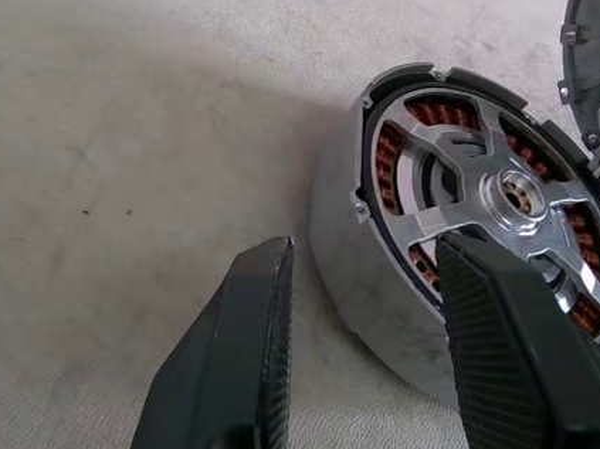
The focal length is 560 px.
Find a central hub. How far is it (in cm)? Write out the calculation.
Pixel: (512, 200)
Edges: (489, 174), (538, 223)
Size in the image = sqrt((538 - 489)**2 + (223 - 174)**2) = 69 px
True size ~ 1.8 cm
Depth = focal length * true size / size in the image = 560 * 1.8 / 69 = 14.6 cm
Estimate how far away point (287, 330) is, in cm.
10.0
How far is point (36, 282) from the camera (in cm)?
11.1
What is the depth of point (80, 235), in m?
0.120
